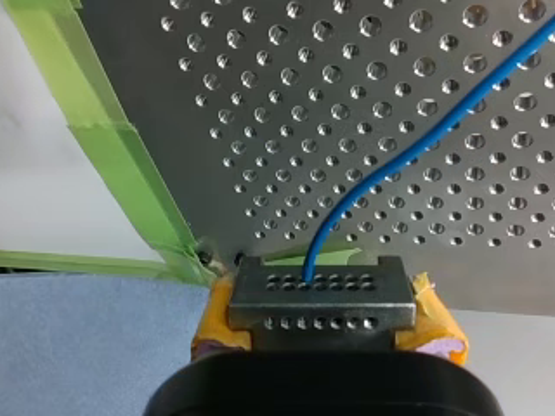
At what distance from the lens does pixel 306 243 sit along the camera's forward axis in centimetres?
33.3

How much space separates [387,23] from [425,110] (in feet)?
0.149

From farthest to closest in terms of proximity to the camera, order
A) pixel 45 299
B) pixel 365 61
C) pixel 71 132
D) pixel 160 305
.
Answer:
1. pixel 45 299
2. pixel 160 305
3. pixel 71 132
4. pixel 365 61

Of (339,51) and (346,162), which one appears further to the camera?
(346,162)

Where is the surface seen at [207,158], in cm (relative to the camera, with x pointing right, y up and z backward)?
(-4.0, 2.8, -30.1)

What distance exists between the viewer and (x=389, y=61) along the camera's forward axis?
224mm

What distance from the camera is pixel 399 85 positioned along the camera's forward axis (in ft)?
0.761

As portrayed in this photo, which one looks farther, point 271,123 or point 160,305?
point 160,305

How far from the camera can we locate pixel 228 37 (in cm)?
23.9

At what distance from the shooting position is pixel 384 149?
10.22 inches

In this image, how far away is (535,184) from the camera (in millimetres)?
249

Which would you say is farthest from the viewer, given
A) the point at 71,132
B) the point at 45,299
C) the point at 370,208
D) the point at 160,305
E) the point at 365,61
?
the point at 45,299

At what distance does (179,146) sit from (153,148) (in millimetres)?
18

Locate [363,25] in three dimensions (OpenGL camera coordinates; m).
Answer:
(0.035, 0.075, -0.216)

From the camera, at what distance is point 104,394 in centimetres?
56.2

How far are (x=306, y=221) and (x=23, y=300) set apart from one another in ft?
1.045

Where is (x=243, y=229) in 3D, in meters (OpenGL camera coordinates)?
(-0.022, -0.014, -0.341)

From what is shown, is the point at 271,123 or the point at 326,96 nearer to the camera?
the point at 326,96

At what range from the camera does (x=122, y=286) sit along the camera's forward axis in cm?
45.4

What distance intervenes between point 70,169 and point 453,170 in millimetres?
238

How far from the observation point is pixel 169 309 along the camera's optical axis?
458 mm

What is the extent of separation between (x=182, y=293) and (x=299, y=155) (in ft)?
0.684

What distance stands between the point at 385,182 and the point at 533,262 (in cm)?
9.9
